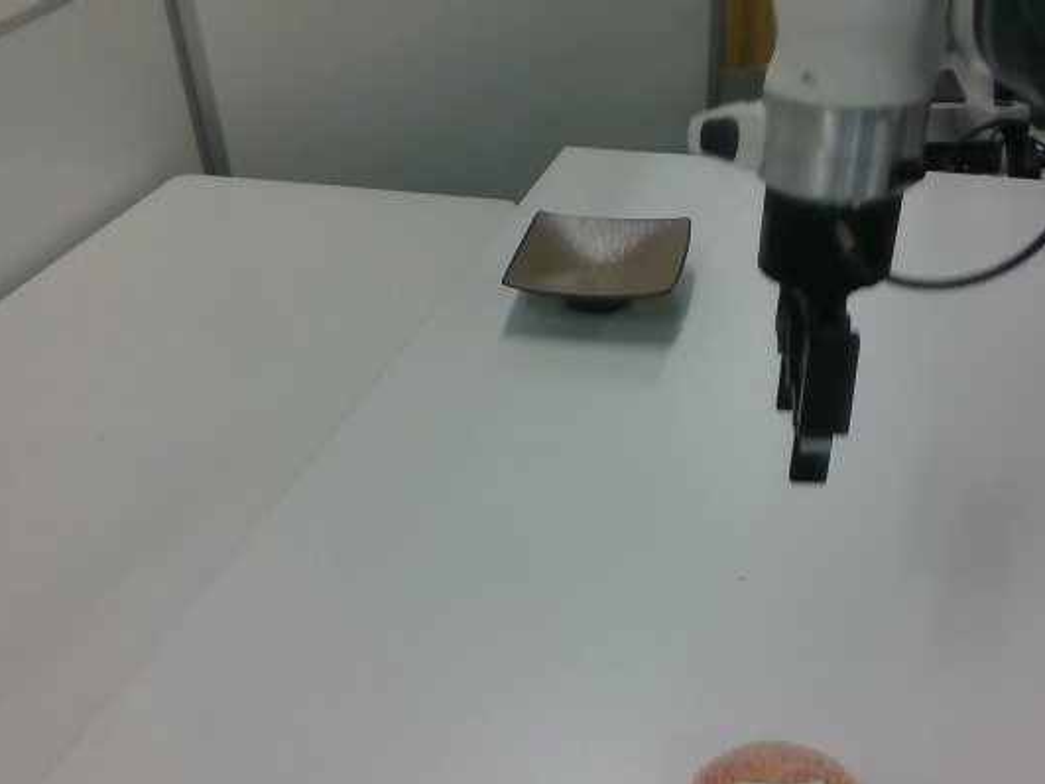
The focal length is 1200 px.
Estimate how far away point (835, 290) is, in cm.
66.6
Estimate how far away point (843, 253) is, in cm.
65.5
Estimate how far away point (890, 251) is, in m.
0.67
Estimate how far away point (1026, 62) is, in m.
0.56
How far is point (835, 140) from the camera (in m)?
0.62
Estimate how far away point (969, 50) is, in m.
0.62
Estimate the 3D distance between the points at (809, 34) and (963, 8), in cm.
7.8
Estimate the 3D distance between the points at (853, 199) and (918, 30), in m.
0.09
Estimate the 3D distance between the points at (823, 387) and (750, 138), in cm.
14.2
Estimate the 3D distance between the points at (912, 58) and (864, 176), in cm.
6.1
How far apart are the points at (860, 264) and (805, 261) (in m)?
0.03
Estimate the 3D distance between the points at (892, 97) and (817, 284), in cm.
10.6
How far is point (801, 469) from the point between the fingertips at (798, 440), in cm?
5.8
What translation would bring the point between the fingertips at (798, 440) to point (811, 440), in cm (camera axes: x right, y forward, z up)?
-0.8, -6.4, -0.2
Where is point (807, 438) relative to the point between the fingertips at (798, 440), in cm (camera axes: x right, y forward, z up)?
-1.0, -6.5, -0.1
